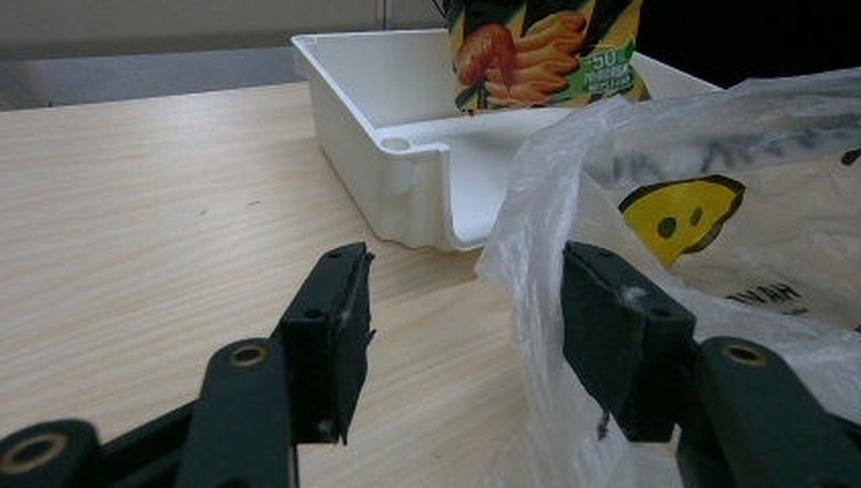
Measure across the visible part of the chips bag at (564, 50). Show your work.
True span ≈ 13.7 cm
Opposite edges: (453, 57), (634, 46)
Span in pixels = √((634 − 453)² + (57 − 46)²) = 181 px
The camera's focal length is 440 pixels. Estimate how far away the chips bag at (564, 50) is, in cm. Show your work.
Depth = focal length × true span / span in pixels = 440 × 13.7 / 181 = 33.3 cm
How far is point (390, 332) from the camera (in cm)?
23.6
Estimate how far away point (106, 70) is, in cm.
194.3
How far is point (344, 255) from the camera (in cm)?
9.7
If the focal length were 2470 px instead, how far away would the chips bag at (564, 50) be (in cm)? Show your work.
Depth = focal length × true span / span in pixels = 2470 × 13.7 / 181 = 187.0 cm
